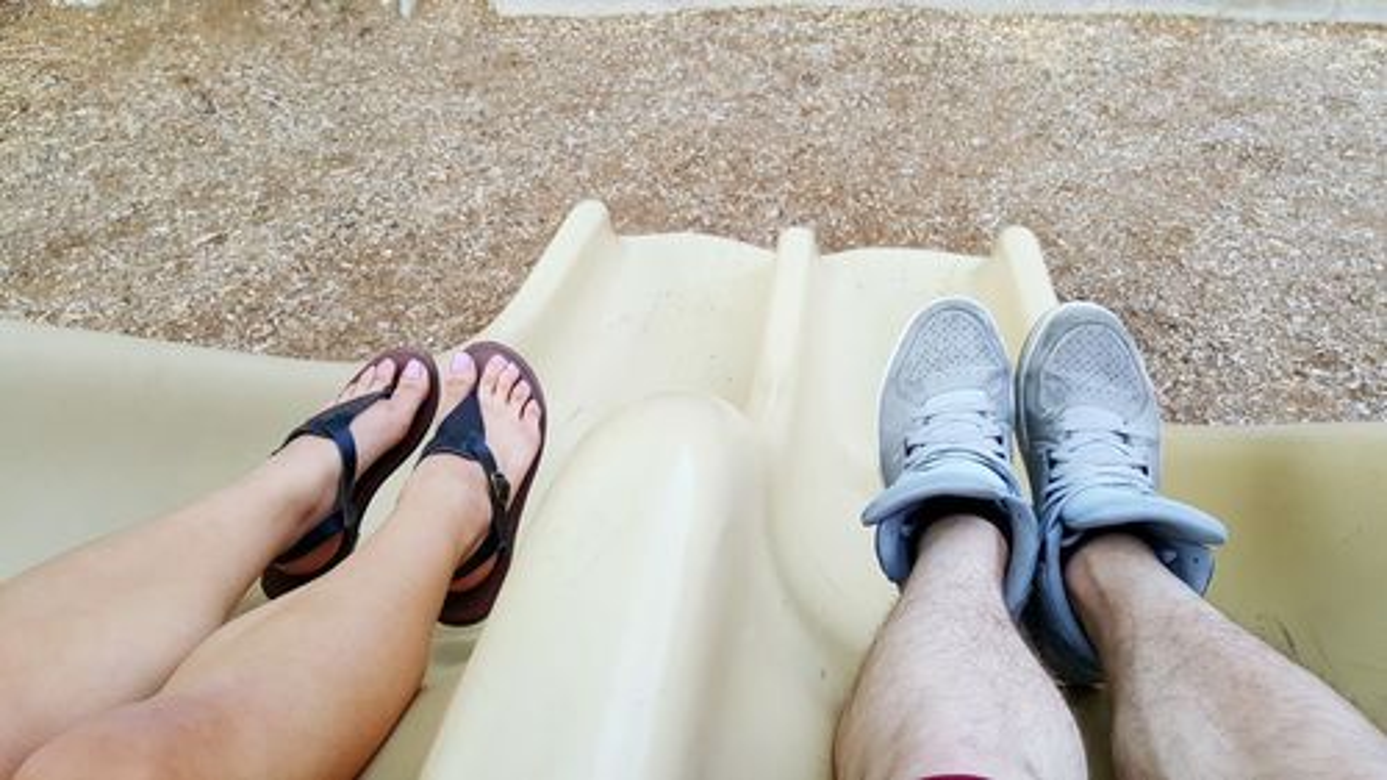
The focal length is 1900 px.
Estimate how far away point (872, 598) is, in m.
1.28
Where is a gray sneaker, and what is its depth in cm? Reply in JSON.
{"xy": [1094, 470], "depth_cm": 130.4}
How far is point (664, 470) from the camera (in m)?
1.12
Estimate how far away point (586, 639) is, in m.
1.03
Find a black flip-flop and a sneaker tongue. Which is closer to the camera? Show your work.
Black flip-flop: pixel (503, 509), depth ≈ 135.4 cm
Sneaker tongue: pixel (1138, 517), depth ≈ 122.6 cm
Comparison: 122.6 < 135.4
Closer: sneaker tongue
